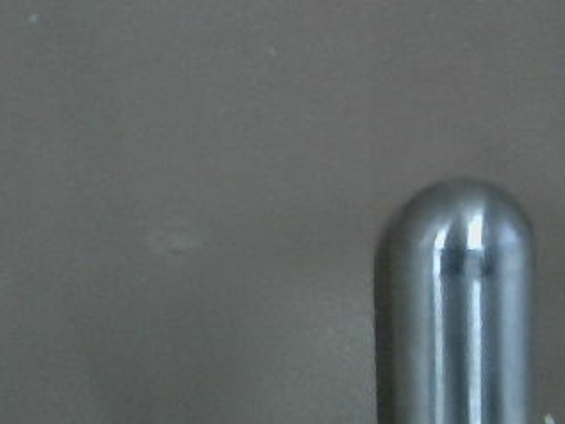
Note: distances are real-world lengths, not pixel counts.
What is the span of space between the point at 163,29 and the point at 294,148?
0.101 ft

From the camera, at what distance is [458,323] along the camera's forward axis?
147 mm

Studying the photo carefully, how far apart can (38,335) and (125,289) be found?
1.9 cm

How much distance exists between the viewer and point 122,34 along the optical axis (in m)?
0.141

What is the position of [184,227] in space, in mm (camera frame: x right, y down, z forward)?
(-18, 3, 152)

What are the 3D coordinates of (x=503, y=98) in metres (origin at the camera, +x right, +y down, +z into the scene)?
(0.040, -0.020, 0.145)

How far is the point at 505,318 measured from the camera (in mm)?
148

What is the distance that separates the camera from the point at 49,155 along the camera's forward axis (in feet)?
0.484

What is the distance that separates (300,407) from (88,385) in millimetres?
41

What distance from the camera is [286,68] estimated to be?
143mm

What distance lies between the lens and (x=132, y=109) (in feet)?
0.476

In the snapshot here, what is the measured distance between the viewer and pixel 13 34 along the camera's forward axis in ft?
0.462

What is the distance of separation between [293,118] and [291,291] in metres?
0.033

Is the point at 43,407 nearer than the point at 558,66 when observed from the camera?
No

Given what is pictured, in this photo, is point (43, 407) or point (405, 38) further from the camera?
point (43, 407)

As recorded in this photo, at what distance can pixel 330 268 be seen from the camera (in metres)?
0.155

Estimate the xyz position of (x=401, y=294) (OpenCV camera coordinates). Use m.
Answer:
(0.022, 0.015, 0.150)

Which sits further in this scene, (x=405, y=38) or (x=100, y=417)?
(x=100, y=417)

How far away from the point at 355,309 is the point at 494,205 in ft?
0.108

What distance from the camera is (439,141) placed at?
0.482ft

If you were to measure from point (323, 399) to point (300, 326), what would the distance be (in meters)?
0.016
